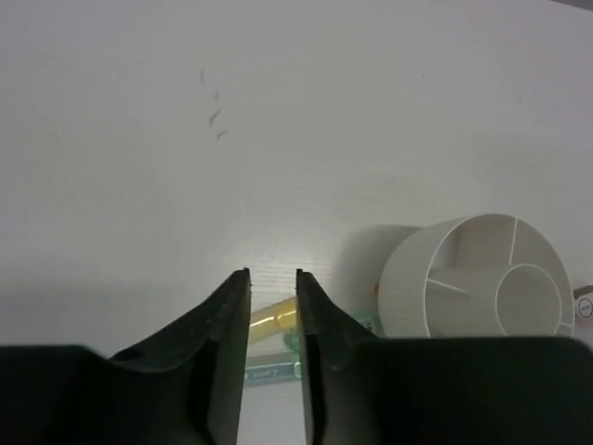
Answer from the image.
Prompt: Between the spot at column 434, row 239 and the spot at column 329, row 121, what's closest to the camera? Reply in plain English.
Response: Depth-wise, of the spot at column 434, row 239 and the spot at column 329, row 121, the nearer is the spot at column 434, row 239.

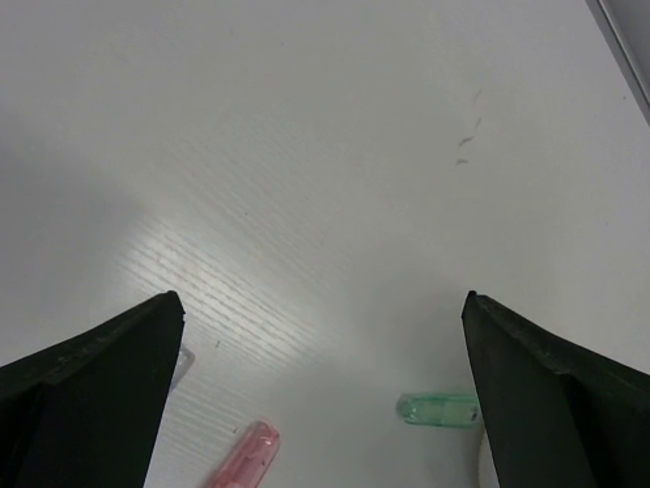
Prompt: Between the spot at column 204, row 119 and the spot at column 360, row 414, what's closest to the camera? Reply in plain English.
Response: Depth-wise, of the spot at column 204, row 119 and the spot at column 360, row 414, the nearer is the spot at column 204, row 119.

